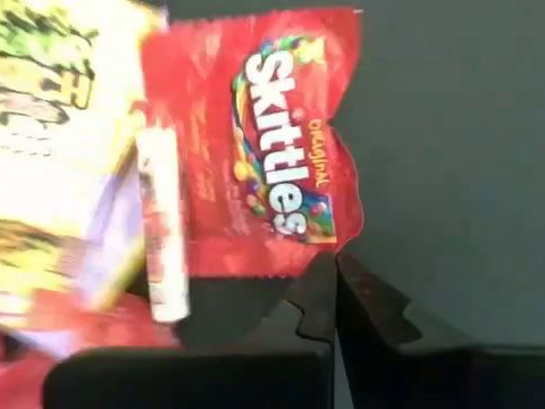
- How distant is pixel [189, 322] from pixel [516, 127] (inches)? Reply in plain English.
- The actual distance between pixel [516, 127] and pixel [189, 322] is close to 5.4 inches.
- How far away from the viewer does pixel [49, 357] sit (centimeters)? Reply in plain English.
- Measured from the camera, pixel [49, 357] is 12.5 centimeters away.
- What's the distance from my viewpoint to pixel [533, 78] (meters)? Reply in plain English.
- Pixel [533, 78] sits 0.125 meters from the camera.
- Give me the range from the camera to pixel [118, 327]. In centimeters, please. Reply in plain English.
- Pixel [118, 327] has a depth from the camera of 12.6 centimeters.
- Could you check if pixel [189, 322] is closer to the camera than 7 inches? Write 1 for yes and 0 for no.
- 1
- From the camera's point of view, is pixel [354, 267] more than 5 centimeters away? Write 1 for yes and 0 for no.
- 1
